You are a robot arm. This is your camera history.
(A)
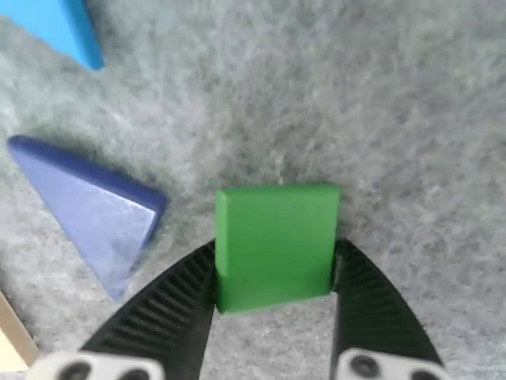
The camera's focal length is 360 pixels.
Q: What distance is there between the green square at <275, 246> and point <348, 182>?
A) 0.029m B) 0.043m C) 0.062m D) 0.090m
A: A) 0.029m
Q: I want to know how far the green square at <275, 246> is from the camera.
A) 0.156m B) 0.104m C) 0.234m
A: B) 0.104m
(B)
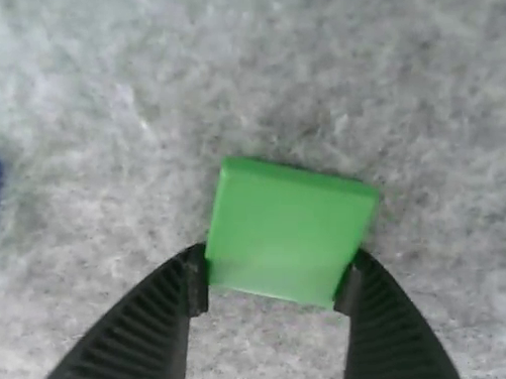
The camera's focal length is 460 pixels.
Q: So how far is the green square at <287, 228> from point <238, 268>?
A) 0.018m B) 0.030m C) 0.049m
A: A) 0.018m
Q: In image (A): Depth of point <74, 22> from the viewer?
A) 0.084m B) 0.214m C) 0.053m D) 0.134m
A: A) 0.084m
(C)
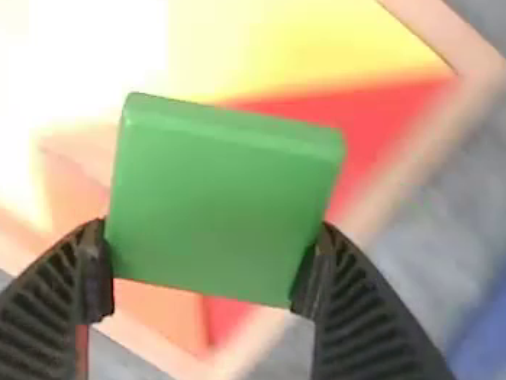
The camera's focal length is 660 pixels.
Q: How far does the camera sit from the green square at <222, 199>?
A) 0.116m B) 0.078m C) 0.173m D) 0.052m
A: A) 0.116m
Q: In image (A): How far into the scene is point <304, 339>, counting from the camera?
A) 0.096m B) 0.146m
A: B) 0.146m
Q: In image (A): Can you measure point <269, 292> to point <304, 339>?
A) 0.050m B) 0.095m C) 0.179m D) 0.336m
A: A) 0.050m
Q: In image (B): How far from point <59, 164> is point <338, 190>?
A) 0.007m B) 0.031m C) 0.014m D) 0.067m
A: D) 0.067m
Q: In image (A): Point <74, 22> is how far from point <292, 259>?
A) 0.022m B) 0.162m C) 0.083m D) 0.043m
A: C) 0.083m
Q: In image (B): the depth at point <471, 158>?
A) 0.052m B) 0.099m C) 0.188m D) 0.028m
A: B) 0.099m
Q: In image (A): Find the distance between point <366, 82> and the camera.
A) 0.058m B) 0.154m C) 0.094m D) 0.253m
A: C) 0.094m
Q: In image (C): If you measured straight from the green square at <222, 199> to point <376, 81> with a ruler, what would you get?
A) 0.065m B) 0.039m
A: A) 0.065m
